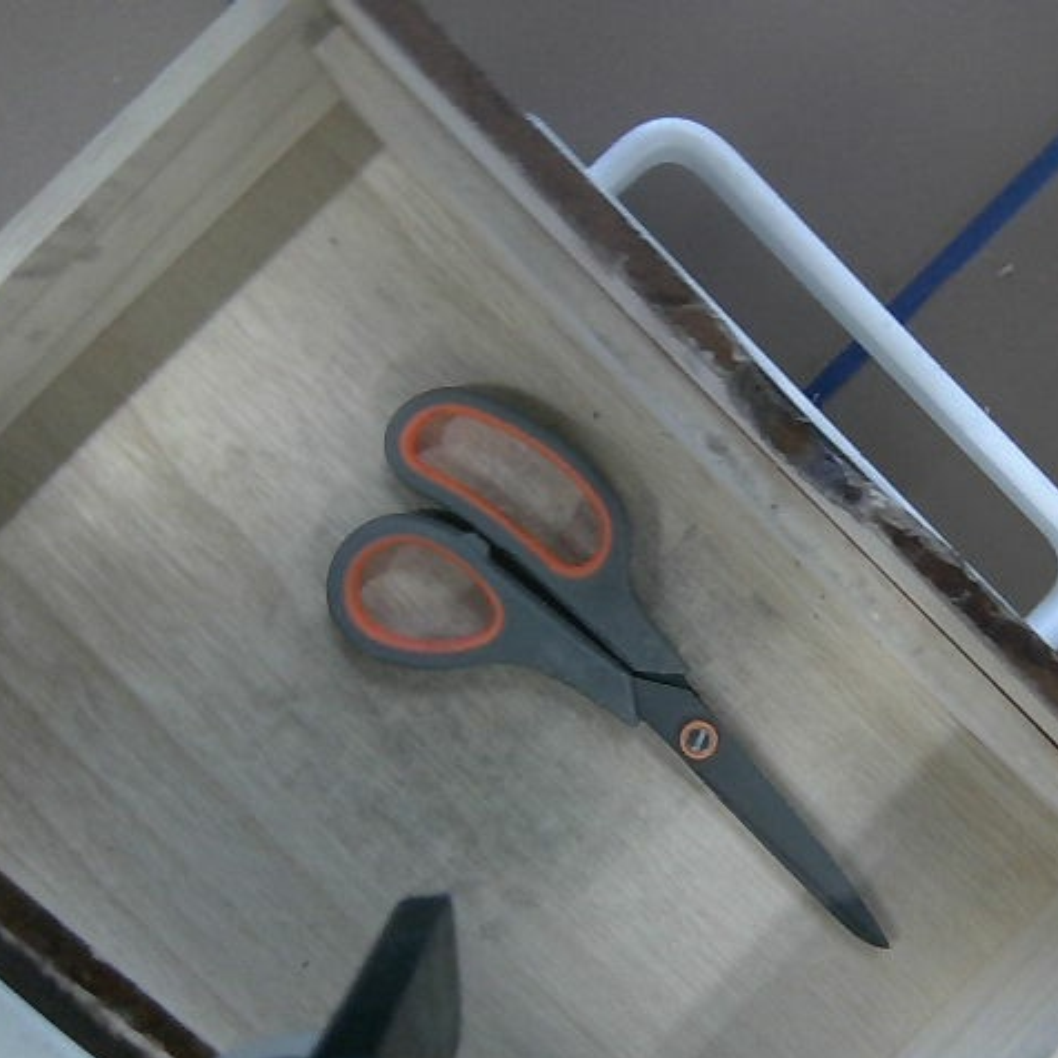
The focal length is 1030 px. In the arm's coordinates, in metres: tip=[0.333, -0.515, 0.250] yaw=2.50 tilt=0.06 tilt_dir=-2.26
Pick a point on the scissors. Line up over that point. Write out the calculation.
Scissors: at (507, 576)
Spot straight below the gripper: (733, 727)
Error right in the image ~ -0.060 m
Error up in the image ~ 0.044 m
Image right, in the arm's axes = (cos(yaw), sin(yaw)) = (cos(2.50), sin(2.50)) = (-0.801, 0.598)
Image up, in the arm's axes = (-sin(yaw), cos(yaw)) = (-0.598, -0.801)
Move = error right * image right + error up * image up = -0.060 * (-0.801, 0.598) + 0.044 * (-0.598, -0.801) = (0.022, -0.071) m
New position = tip + move = (0.333, -0.515) + (0.022, -0.071) = (0.355, -0.586) m
Distance to move = sqrt(0.022**2 + (-0.071)**2) = 0.074 m
Lined up to begin with (within 0.02 m)? 0.074 >= 0.02, so no
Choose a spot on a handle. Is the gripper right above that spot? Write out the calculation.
Handle: at (661, 143)
Spot straight below the gripper: (733, 727)
Error right in the image ~ -0.015 m
Error up in the image ~ 0.147 m
Image right, in the arm's axes = (cos(yaw), sin(yaw)) = (cos(2.50), sin(2.50)) = (-0.801, 0.598)
Image up, in the arm's axes = (-sin(yaw), cos(yaw)) = (-0.598, -0.801)
Move = error right * image right + error up * image up = -0.015 * (-0.801, 0.598) + 0.147 * (-0.598, -0.801) = (-0.076, -0.127) m
New position = tip + move = (0.333, -0.515) + (-0.076, -0.127) = (0.257, -0.642) m
Distance to move = sqrt((-0.076)**2 + (-0.127)**2) = 0.148 m
Lined up (within 0.02 m)? 0.148 >= 0.02, so no
